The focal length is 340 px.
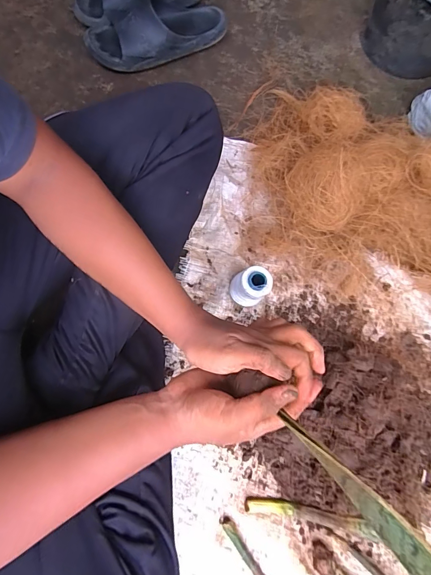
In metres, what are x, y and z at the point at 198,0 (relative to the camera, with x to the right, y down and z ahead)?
(-0.037, -0.653, 0.648)

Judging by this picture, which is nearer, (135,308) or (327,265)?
(135,308)

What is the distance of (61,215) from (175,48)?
1.687ft

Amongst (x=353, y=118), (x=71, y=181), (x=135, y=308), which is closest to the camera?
(x=71, y=181)

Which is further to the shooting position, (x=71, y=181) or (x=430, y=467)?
(x=430, y=467)

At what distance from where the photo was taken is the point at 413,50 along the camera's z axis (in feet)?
2.048

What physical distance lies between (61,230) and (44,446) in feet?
0.710

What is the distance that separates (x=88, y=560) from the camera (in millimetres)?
396

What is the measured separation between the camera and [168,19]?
1.986 ft

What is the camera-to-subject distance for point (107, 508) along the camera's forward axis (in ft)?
1.351

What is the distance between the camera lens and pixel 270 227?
61.3 centimetres

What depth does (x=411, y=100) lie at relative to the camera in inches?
27.09

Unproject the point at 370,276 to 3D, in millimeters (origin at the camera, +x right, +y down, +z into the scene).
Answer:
(264, -31, 629)

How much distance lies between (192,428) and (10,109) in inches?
14.19

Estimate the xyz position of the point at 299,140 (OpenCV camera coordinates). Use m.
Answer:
(0.148, -0.271, 0.584)

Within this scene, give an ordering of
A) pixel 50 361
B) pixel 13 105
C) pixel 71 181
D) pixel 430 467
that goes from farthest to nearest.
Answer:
pixel 430 467 > pixel 50 361 > pixel 71 181 > pixel 13 105

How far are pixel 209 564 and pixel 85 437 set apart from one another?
1.044 feet

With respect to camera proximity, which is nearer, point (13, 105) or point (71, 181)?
point (13, 105)

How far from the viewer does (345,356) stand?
0.567m

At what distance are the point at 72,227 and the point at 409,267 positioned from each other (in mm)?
527

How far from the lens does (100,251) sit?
363mm

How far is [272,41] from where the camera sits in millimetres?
689

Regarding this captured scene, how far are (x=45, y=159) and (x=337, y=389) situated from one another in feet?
1.647
